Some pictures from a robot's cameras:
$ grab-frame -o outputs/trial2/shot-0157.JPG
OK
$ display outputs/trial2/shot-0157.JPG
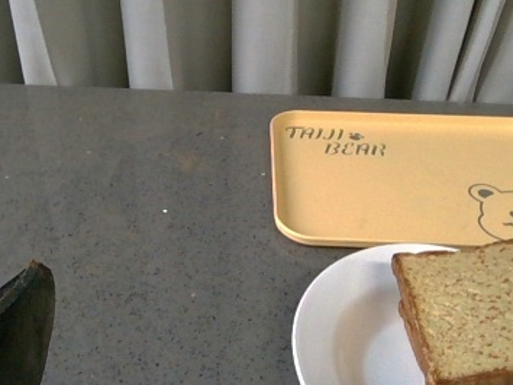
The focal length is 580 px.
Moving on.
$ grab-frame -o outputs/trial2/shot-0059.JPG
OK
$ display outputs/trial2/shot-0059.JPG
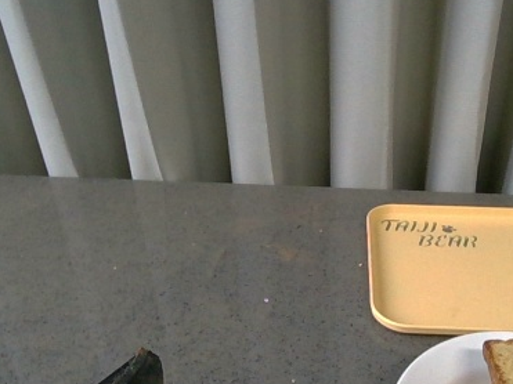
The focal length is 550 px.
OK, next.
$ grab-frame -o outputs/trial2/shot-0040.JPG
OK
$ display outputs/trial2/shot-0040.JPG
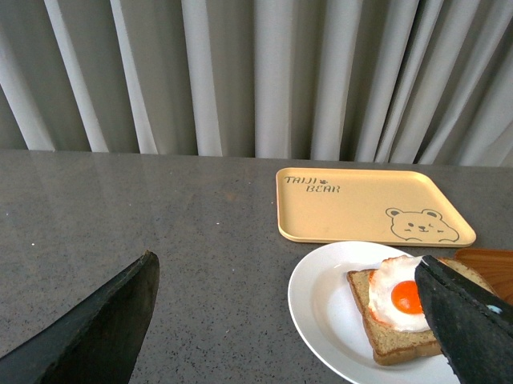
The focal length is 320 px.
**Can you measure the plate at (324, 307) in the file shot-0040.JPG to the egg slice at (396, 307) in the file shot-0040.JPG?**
8.6 centimetres

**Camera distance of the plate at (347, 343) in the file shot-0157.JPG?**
39.1 centimetres

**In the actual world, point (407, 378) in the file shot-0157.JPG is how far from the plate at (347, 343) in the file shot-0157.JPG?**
4.4 centimetres

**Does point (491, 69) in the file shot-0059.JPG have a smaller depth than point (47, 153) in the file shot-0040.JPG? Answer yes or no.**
Yes

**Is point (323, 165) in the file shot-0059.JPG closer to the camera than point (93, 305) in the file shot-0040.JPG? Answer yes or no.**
No

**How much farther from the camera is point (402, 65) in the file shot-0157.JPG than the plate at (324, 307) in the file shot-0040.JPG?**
35.4 centimetres

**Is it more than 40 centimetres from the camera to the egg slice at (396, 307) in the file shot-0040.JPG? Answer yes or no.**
No

